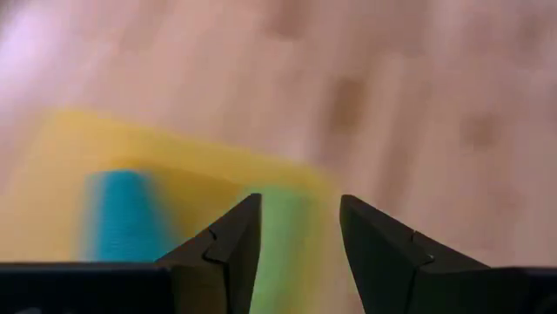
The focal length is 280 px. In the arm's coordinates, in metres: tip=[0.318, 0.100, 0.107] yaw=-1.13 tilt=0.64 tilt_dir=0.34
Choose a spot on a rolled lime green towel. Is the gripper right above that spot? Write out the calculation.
Rolled lime green towel: at (283, 235)
Going straight down, the gripper lands at: (283, 226)
Gap right in the image ≈ 0.000 m
Gap up in the image ≈ -0.007 m
Image right, in the arm's axes = (cos(yaw), sin(yaw)) = (cos(-1.13), sin(-1.13)) = (0.427, -0.904)
Image up, in the arm's axes = (-sin(yaw), cos(yaw)) = (0.904, 0.427)
Move = gap right × image right + gap up × image up = 0.000 × (0.427, -0.904) + (-0.007) × (0.904, 0.427) = (-0.006, -0.003) m
Target = tip + move = (0.318, 0.100) + (-0.006, -0.003) = (0.312, 0.097) m
Length of the move = √((-0.006)² + (-0.003)²) = 0.007 m
Lined up (within 0.02 m)? 0.007 < 0.02, so yes
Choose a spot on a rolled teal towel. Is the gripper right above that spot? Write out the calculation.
Rolled teal towel: at (122, 218)
Going straight down, the gripper lands at: (283, 226)
Gap right in the image ≈ -0.107 m
Gap up in the image ≈ 0.003 m
Image right, in the arm's axes = (cos(yaw), sin(yaw)) = (cos(-1.13), sin(-1.13)) = (0.427, -0.904)
Image up, in the arm's axes = (-sin(yaw), cos(yaw)) = (0.904, 0.427)
Move = gap right × image right + gap up × image up = -0.107 × (0.427, -0.904) + 0.003 × (0.904, 0.427) = (-0.043, 0.098) m
Target = tip + move = (0.318, 0.100) + (-0.043, 0.098) = (0.275, 0.198) m
Length of the move = √((-0.043)² + 0.098²) = 0.107 m
Lined up (within 0.02 m)? 0.107 ≥ 0.02, so no
